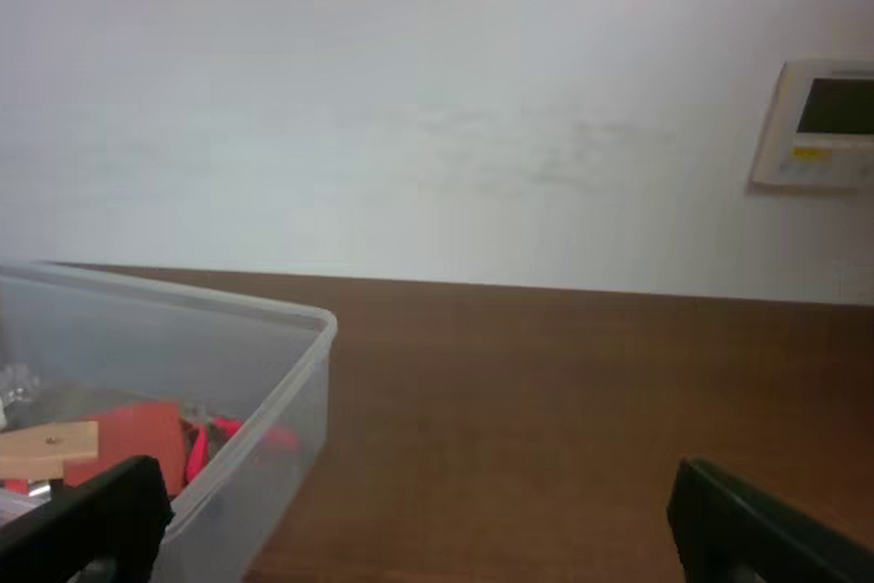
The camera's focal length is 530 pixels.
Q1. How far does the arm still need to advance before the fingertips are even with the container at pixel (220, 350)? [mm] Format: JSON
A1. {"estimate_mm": 248}

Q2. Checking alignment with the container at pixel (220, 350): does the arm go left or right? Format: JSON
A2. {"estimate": "left"}

